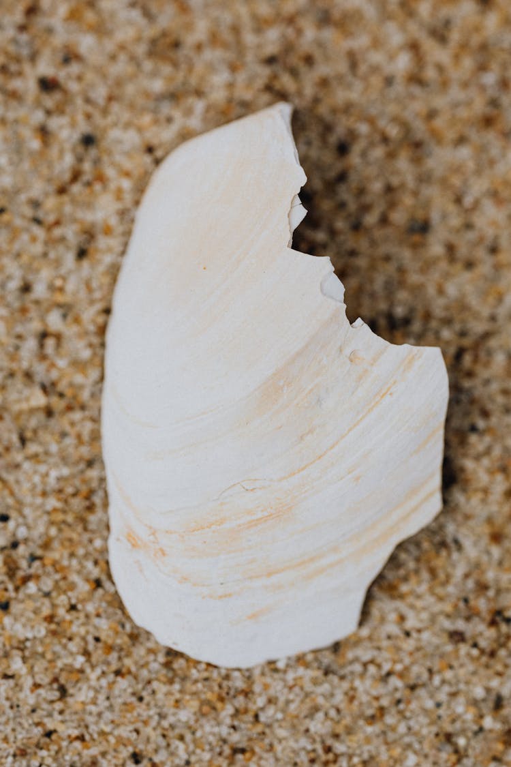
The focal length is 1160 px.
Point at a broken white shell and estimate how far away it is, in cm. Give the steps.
Location: (255, 414)
Edges: (225, 127), (278, 656)
Span in the image = √((278 − 225)² + (656 − 127)²) = 532 px
True span ≈ 4.9 cm
Depth = focal length × true span ÷ span in the image = 1160 × 4.9 ÷ 532 = 10.7 cm
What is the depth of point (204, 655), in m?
0.113
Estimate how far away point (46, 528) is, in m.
0.118
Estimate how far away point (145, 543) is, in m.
0.110
